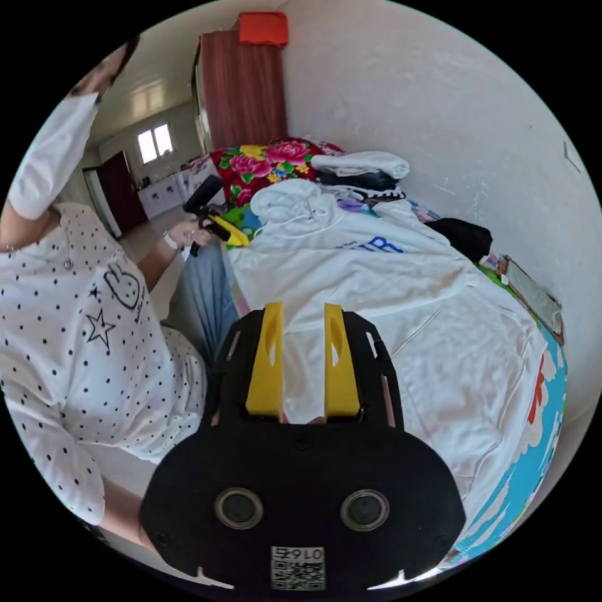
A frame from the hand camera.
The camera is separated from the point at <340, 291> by 34.3 centimetres.
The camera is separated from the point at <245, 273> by 41.3 centimetres.
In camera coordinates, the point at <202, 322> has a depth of 52.5 centimetres.
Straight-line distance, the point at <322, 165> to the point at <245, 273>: 72.8 centimetres.
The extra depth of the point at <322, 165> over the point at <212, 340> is 16.9 centimetres.
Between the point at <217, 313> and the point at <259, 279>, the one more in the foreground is the point at <259, 279>.
